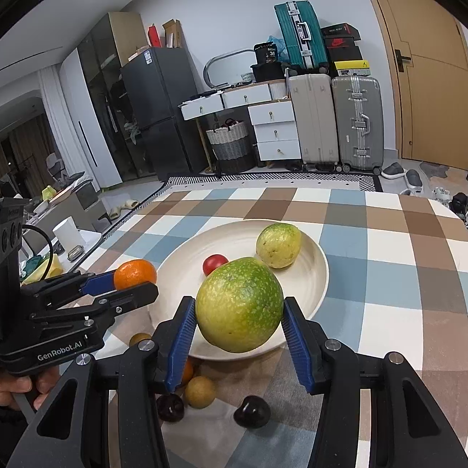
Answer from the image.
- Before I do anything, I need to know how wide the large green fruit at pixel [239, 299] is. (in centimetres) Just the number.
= 4.9
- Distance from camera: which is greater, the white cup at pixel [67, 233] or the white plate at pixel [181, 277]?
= white cup
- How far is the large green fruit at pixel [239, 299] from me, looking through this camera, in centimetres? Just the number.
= 10.5
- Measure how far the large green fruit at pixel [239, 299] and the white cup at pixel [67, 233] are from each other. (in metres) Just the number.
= 0.870
